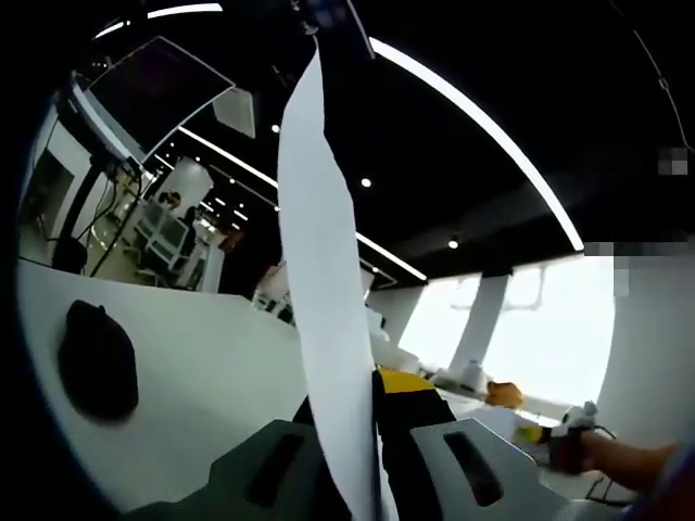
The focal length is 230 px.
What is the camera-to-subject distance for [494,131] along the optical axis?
1372 millimetres

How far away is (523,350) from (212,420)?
3.08m

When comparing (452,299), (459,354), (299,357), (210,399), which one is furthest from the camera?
(452,299)

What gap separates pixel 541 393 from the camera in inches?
64.03

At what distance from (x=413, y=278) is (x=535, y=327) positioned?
3590 mm

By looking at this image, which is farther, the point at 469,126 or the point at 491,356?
the point at 491,356

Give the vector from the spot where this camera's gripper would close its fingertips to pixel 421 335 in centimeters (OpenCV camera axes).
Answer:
(105.5, 141.2, 412.0)

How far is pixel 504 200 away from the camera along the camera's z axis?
2.32m

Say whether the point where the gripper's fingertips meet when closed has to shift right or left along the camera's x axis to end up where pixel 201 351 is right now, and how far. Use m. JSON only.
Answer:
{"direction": "left", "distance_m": 0.193}

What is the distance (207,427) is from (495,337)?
11.062 feet

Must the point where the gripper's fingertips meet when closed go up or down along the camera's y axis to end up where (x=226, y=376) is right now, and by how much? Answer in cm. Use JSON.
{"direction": "down", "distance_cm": 7.3}

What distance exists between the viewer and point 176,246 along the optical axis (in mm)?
1993

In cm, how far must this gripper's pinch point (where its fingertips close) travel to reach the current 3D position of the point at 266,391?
17.8

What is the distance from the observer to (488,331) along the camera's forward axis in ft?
9.52

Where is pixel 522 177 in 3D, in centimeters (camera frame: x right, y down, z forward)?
(164.0, -89.0, 190.5)

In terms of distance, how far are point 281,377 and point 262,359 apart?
0.05m

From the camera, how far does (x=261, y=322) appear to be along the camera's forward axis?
0.64 meters

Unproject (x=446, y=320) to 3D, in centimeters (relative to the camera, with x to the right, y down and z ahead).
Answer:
(141.4, 106.8, 385.6)

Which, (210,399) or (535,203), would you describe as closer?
(210,399)

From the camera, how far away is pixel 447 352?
132.89 inches

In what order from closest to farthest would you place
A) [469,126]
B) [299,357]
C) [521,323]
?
[299,357], [469,126], [521,323]

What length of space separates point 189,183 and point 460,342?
22.426 feet

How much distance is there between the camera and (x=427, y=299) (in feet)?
15.92

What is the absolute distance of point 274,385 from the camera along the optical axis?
0.24m

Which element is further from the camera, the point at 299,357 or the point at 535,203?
the point at 535,203

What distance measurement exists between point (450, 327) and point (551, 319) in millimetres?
1880

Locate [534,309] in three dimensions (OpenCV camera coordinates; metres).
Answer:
(2.168, 0.632, 2.357)
